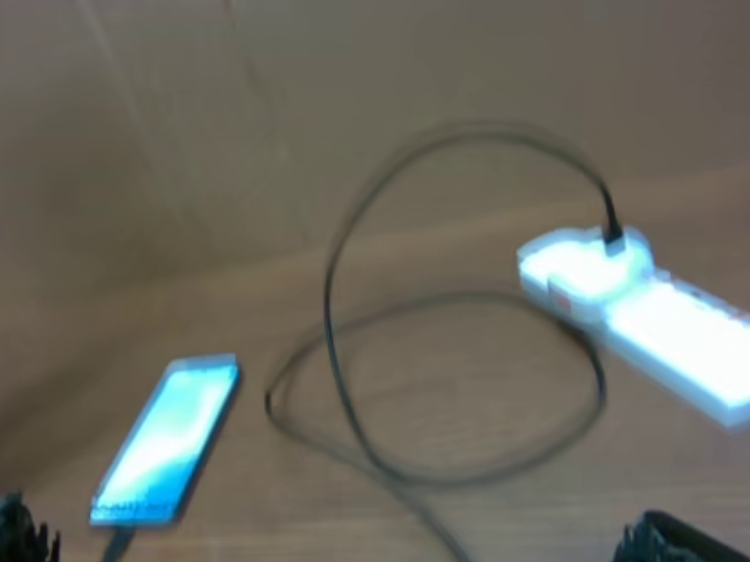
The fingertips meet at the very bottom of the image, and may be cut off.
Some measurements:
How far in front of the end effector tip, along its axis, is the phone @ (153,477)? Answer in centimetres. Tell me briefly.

About 27.3 cm along the axis.

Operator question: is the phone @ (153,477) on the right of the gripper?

No

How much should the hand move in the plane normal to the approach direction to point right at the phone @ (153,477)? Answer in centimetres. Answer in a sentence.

You'd move 14.4 cm to the left and 21.1 cm down.

